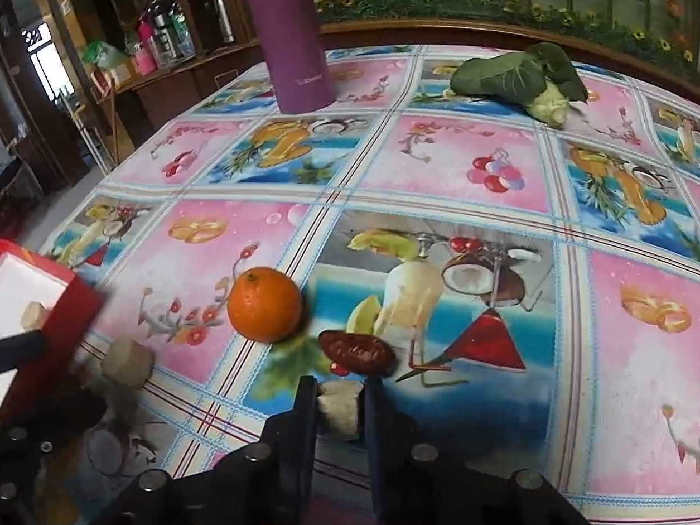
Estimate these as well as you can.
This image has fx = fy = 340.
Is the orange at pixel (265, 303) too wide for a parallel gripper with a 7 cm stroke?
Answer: No.
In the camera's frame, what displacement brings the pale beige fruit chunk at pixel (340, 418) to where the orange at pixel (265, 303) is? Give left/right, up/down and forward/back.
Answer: 3.0 cm left, then 3.8 cm up, then 2.8 cm forward.
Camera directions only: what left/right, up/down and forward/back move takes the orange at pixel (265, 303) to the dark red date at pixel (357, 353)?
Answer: 3.7 cm right, then 2.0 cm down, then 0.4 cm back.
